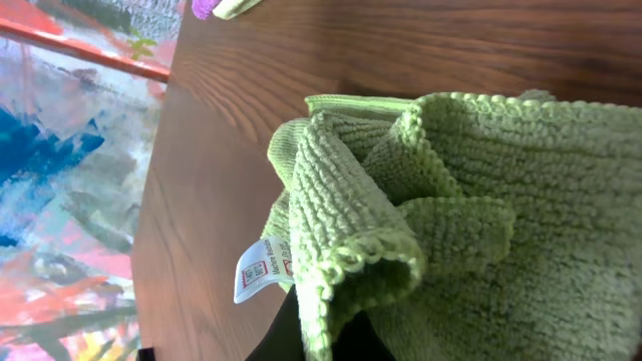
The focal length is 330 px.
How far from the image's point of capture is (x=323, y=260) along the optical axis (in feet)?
0.220

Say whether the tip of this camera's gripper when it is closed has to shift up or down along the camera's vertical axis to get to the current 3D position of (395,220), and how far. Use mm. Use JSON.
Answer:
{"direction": "up", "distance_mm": 26}

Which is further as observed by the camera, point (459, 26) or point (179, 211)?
point (179, 211)

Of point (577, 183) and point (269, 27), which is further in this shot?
point (269, 27)

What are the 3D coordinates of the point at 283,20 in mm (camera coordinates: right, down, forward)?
(-31, -142, 290)

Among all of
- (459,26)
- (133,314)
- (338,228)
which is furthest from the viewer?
(133,314)

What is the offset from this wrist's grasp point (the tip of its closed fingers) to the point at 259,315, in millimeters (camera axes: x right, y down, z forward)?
(-46, 73, 161)

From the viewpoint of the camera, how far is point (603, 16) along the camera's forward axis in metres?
0.104

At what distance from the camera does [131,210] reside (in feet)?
3.267

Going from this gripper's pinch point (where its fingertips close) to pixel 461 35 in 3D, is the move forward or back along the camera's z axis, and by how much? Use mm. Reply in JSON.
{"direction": "forward", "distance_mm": 50}

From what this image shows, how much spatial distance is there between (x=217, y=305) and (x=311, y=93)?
22.9 centimetres

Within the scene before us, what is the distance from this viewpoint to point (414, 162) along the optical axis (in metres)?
0.102

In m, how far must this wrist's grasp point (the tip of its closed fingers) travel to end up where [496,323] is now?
0.056

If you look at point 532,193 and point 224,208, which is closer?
point 532,193

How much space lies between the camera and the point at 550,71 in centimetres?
11.4

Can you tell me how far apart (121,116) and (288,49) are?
31.62 inches

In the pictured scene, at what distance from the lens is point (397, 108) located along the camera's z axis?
156 millimetres

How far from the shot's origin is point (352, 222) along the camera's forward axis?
7.2cm

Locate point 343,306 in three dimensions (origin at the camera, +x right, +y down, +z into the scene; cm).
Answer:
(0.5, 2.7, 6.9)

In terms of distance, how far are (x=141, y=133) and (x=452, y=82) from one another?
97.2 cm

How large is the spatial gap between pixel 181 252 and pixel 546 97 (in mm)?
451

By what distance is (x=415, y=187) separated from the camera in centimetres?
10.4

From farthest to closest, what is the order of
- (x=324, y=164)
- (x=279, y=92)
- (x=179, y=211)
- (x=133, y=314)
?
(x=133, y=314) → (x=179, y=211) → (x=279, y=92) → (x=324, y=164)

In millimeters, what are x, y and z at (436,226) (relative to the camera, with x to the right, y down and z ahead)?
(35, 14, 94)

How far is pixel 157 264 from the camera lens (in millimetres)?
554

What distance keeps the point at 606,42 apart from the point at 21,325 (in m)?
1.379

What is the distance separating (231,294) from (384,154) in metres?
0.247
